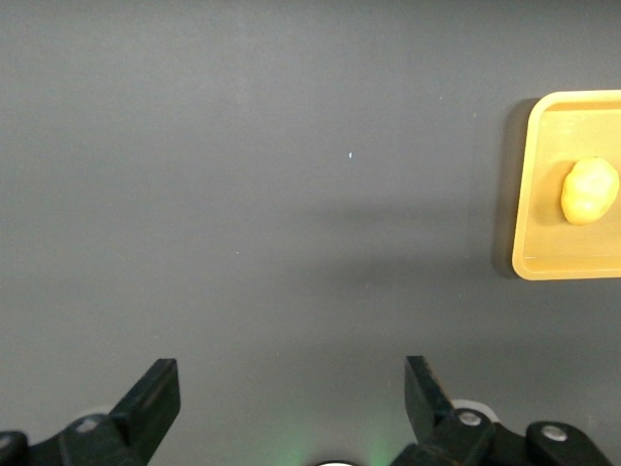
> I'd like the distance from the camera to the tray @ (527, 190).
0.54 meters
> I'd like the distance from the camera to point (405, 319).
0.62 meters
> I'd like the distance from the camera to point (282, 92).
0.53 meters
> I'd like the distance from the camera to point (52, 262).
0.60 meters
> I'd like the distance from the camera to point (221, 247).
0.59 meters
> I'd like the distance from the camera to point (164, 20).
0.50 meters
